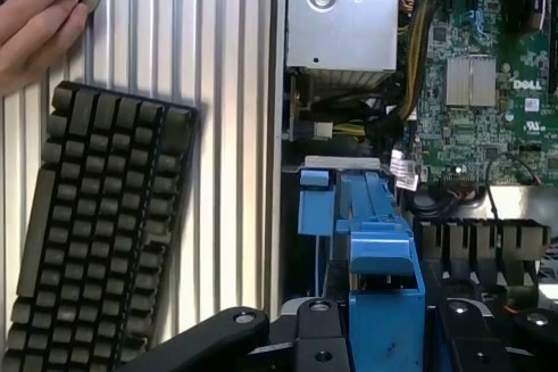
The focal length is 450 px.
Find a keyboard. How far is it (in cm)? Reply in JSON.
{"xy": [96, 236], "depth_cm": 39.5}
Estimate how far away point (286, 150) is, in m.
0.30
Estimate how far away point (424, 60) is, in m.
0.33
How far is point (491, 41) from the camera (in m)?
0.41
